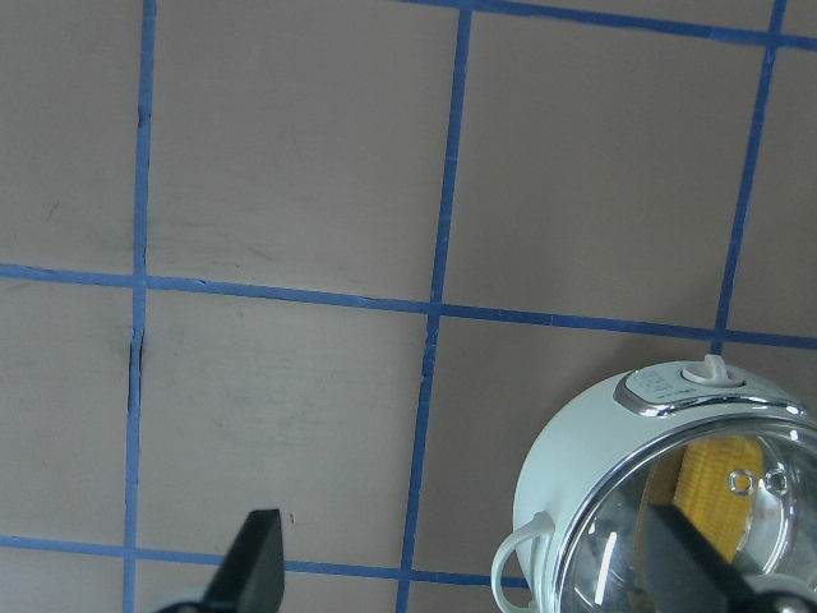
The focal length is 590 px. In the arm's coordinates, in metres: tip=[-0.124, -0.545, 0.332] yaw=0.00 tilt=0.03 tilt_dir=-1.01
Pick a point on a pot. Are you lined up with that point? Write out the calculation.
Pot: pixel (575, 460)
Where the gripper would land: (419, 324)
Error right in the picture ≈ 0.104 m
Error up in the picture ≈ -0.083 m
Picture right, in the arm's axes = (cos(yaw), sin(yaw)) = (cos(0.00), sin(0.00)) = (1.000, 0.000)
Picture up, in the arm's axes = (-sin(yaw), cos(yaw)) = (0.000, 1.000)
Move = error right × picture right + error up × picture up = 0.104 × (1.000, 0.000) + (-0.083) × (0.000, 1.000) = (0.104, -0.083) m
New position = tip + move = (-0.124, -0.545) + (0.104, -0.083) = (-0.020, -0.628) m
Length of the move = √(0.104² + (-0.083)²) = 0.133 m
Lined up (within 0.02 m)? 0.133 ≥ 0.02, so no
